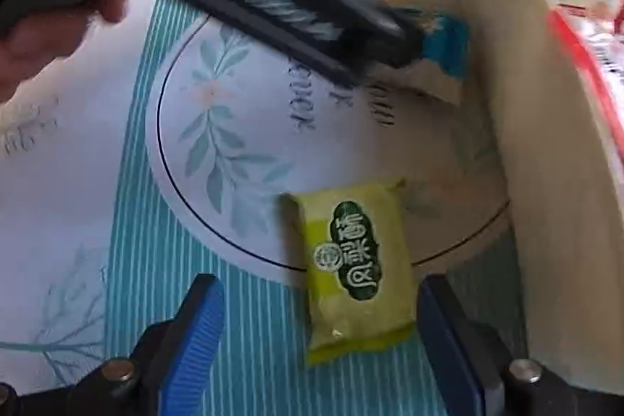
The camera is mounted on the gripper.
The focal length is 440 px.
I'm curious how long the green packet is.
Answer: roughly 6.3 cm
Width across the green packet, please.
Answer: roughly 3.8 cm
